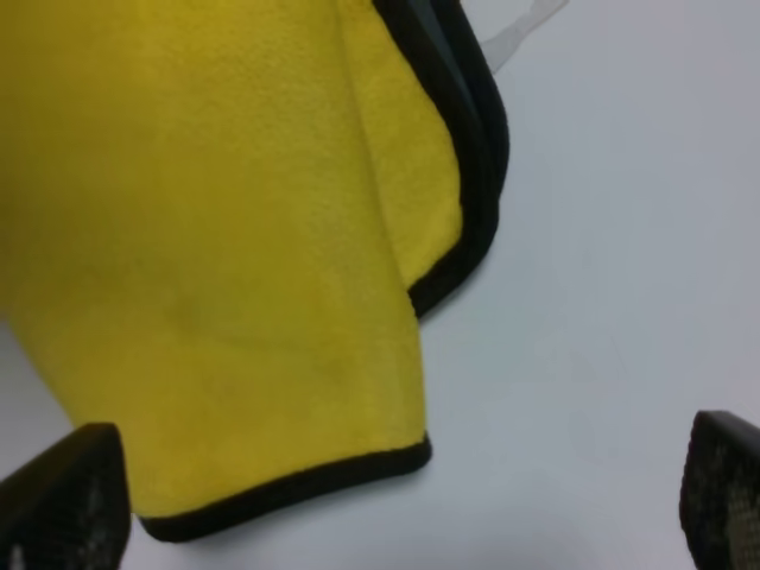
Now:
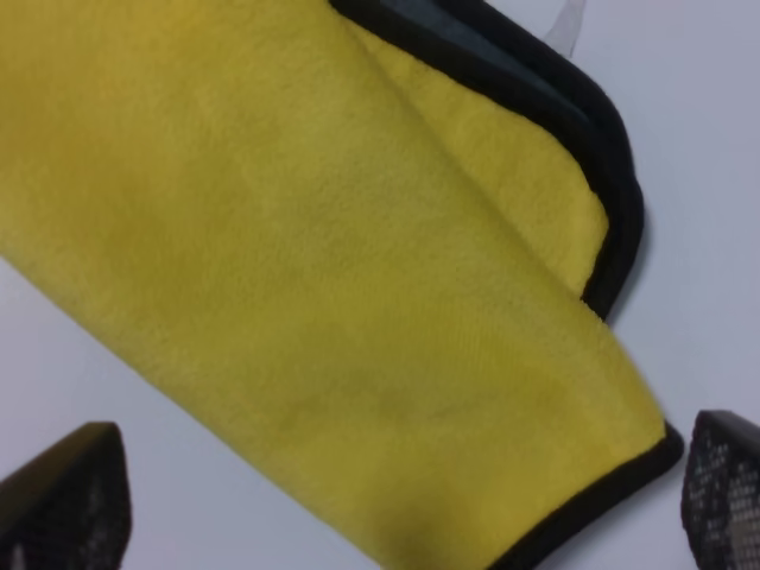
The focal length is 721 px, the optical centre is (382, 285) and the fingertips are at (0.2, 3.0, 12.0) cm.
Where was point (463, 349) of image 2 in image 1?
[284, 290]
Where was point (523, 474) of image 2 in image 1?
[284, 427]
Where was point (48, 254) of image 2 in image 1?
out of view
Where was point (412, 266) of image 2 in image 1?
[272, 188]
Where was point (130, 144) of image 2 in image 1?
out of view
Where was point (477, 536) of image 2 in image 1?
[214, 470]
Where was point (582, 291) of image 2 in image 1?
[410, 286]
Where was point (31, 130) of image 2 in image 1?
out of view
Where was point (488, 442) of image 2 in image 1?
[266, 385]
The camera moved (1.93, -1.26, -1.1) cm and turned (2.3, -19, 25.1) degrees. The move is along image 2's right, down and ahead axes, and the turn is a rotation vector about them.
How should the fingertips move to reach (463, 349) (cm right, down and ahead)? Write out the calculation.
Match in image 1: (284, 290)
Lens distortion: small
With the camera's turn undone = (284, 290) rotated by (-2.3, 19, -25.1) degrees = (536, 308)
Disparity in x = 536 - 463 = 73 px
Pixels from centre = 536 - 382 = 154 px
Depth = (focal length * move right - pixels from centre * move ahead) / disparity = (721 * 1.93 - 154 * (-1.1)) / 73 = (1391.53 - (-169.4)) / 73 = 1560.93 / 73 = 21.4 cm
Right of the camera = (x - centre x) * depth / focal length = (463 - 382) * 21.4 / 721 = 2.4 cm
Down from the camera = (y - centre y) * depth / focal length = (349 - 285) * 21.4 / 721 = 1.9 cm
From the fingertips = (right, down, depth) - fingertips = (2.4, 1.9, 21.4) - (0.2, 3.0, 12.0) = (2.2, -1.1, 9.4) cm
Between the fingers? no
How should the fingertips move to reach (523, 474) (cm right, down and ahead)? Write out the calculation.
Match in image 1: (284, 427)
Lens distortion: small
With the camera's turn undone = (284, 427) rotated by (-2.3, 19, -25.1) degrees = (597, 437)
Disparity in x = 597 - 523 = 74 px
Pixels from centre = 597 - 382 = 215 px
Depth = (focal length * move right - pixels from centre * move ahead) / disparity = (721 * 1.93 - 215 * (-1.1)) / 74 = (1391.53 - (-236.5)) / 74 = 1628.03 / 74 = 22.0 cm
Right of the camera = (x - centre x) * depth / focal length = (523 - 382) * 22.0 / 721 = 4.3 cm
Down from the camera = (y - centre y) * depth / focal length = (474 - 285) * 22.0 / 721 = 5.8 cm
From the fingertips = (right, down, depth) - fingertips = (4.3, 5.8, 22.0) - (0.2, 3.0, 12.0) = (4.1, 2.8, 10.0) cm
Between the fingers? no
